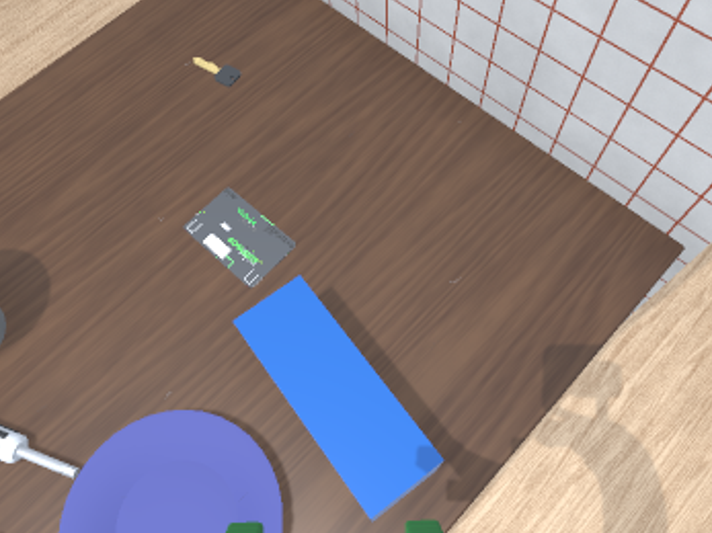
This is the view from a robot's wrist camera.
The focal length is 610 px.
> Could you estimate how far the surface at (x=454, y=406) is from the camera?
About 44.6 centimeters.
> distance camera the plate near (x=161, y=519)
About 41.8 centimeters.
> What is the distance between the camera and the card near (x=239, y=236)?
About 51.1 centimeters.
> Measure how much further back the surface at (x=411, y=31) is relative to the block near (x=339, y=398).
About 16.6 centimeters.
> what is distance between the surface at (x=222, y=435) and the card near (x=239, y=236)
About 16.7 centimeters.
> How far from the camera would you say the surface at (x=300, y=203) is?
About 52.2 centimeters.
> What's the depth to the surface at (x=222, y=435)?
About 42.9 centimeters.
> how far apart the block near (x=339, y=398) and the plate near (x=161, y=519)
About 15.8 centimeters.
